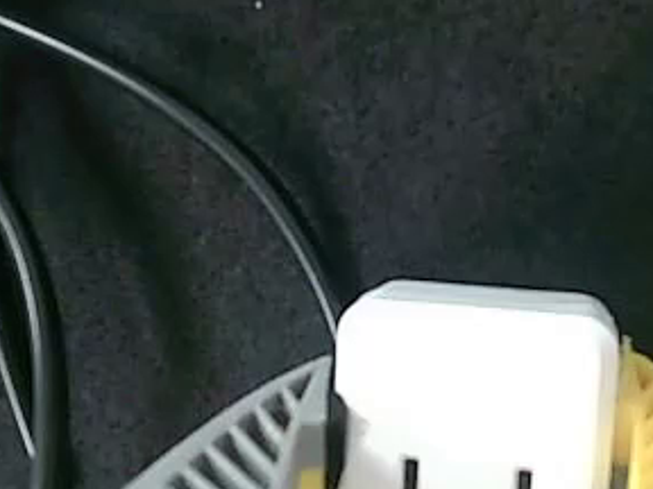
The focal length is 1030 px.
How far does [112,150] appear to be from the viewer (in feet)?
0.478

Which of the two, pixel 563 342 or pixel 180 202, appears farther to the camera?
pixel 180 202

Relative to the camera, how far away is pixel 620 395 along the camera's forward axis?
11.5 centimetres

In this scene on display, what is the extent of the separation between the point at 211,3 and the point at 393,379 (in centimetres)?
5.8

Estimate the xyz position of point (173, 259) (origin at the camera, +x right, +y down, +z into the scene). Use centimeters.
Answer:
(-2.1, 0.2, 14.3)

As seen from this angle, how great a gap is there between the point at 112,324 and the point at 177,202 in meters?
0.020

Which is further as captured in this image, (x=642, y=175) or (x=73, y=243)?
(x=73, y=243)

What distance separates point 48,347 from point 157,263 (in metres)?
0.020

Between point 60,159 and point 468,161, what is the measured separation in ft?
0.193

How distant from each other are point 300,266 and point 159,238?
21 mm

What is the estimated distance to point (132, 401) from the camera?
14.7 cm

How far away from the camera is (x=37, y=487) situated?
150mm

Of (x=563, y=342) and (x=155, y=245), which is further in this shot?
(x=155, y=245)

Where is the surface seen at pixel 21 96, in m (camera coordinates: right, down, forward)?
(-0.043, -0.021, 0.151)

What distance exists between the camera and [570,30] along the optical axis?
12.2 cm

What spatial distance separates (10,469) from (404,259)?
0.068 metres

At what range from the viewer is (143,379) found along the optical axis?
0.480 ft

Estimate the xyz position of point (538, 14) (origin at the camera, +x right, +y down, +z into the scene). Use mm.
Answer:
(26, -28, 123)

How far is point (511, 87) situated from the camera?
0.409ft

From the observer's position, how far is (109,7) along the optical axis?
14.5 centimetres

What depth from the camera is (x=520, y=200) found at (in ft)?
0.411
